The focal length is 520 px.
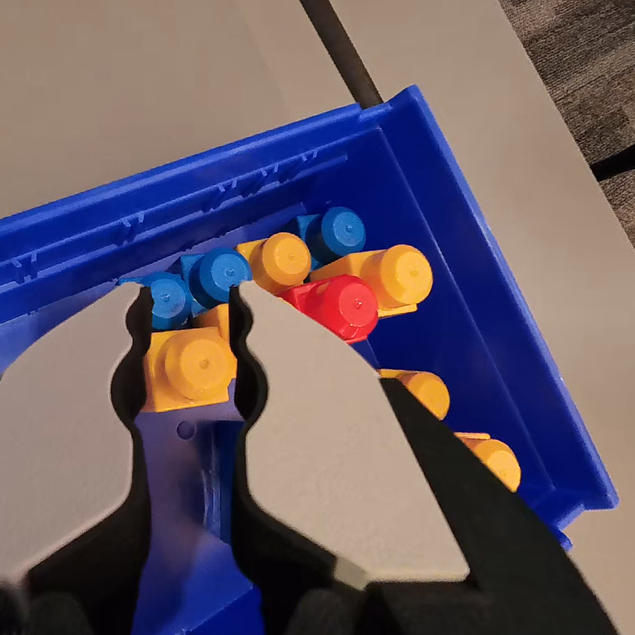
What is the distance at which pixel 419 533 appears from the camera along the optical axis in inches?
2.89

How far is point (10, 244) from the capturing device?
0.16 m

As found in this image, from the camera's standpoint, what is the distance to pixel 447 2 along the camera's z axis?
17.17 inches

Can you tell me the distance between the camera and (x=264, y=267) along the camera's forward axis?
0.25 meters

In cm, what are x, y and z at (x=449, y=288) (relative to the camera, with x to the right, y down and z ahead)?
(6.1, -1.5, 28.6)

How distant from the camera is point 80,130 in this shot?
0.27m

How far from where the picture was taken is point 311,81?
35.8cm

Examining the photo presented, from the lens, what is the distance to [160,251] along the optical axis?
264 mm

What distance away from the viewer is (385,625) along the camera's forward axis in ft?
0.21

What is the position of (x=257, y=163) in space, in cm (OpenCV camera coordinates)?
(-2.9, -6.7, 22.9)

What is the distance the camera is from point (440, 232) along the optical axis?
27.6 centimetres
